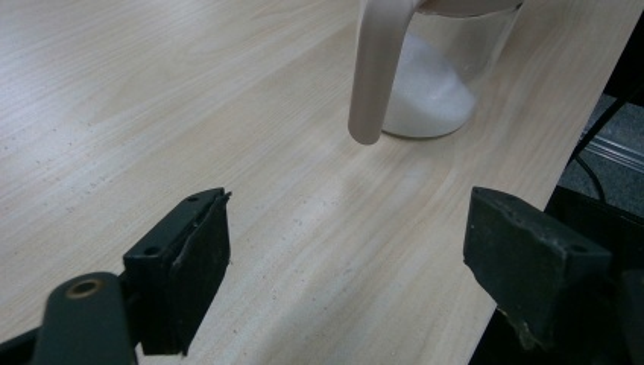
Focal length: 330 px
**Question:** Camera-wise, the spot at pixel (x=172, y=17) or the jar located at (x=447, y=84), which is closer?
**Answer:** It's the jar located at (x=447, y=84).

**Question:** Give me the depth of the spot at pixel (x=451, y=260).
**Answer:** It's about 15.5 centimeters away.

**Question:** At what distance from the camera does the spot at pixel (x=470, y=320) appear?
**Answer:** 13.9 centimeters from the camera.

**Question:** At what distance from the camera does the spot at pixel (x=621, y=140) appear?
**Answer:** Roughly 90.5 centimeters.

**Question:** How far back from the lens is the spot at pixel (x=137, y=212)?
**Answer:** Estimated at 16.8 centimeters.

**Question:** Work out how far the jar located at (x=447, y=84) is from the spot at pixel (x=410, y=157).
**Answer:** Best guess: 4.4 centimeters.

